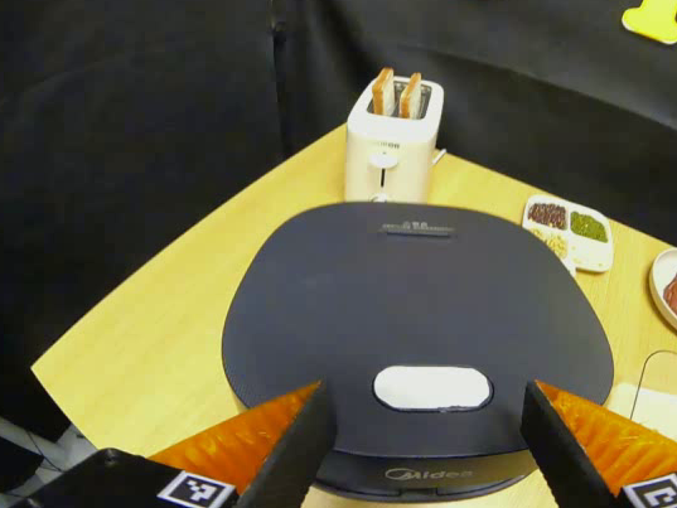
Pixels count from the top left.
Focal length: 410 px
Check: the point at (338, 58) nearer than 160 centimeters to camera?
Yes.
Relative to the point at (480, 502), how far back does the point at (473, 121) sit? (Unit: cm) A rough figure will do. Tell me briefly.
Approximately 43 centimeters.
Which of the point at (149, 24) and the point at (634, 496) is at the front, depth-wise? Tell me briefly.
That would be the point at (634, 496).
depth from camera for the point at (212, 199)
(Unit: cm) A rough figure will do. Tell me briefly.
Somewhere near 95 centimeters.
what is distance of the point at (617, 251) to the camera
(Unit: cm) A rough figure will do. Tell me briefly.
48 centimeters.
